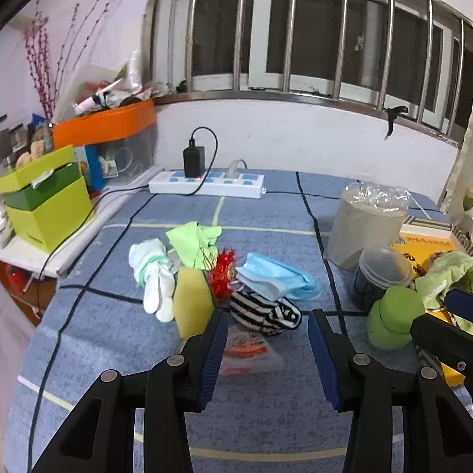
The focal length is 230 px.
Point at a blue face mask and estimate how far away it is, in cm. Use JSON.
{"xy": [278, 277], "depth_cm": 23.9}
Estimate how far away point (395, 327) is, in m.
0.191
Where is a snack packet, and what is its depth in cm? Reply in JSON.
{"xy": [248, 348], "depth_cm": 20.8}
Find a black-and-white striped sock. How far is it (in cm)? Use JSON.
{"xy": [265, 314], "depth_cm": 22.5}
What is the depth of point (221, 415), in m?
0.166
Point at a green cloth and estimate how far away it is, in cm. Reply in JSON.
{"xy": [195, 241], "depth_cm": 31.4}
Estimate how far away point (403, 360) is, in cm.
20.9
